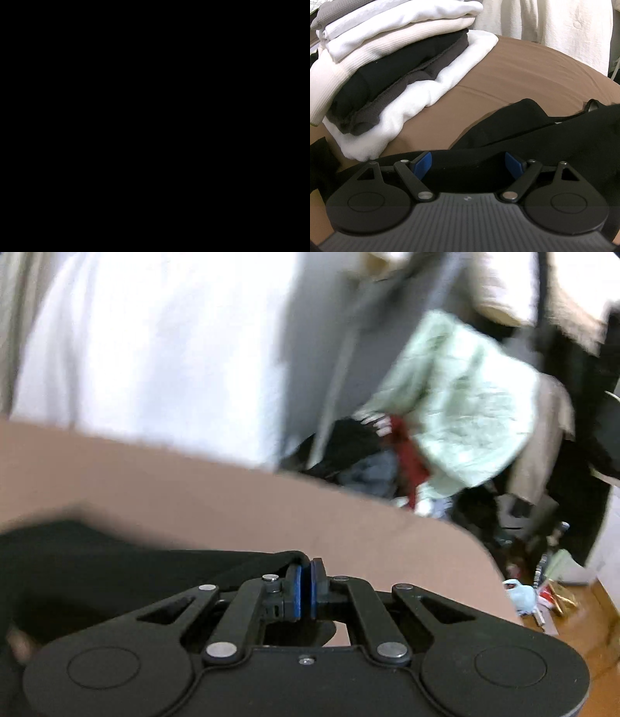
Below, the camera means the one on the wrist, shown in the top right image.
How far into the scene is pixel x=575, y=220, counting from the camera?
Approx. 38 millimeters.
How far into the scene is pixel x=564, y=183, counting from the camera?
Approx. 64 millimeters.
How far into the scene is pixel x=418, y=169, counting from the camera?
Approx. 108 millimeters.
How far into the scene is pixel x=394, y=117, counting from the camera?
Approx. 201 millimeters.
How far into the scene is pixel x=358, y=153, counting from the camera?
Approx. 164 millimeters.
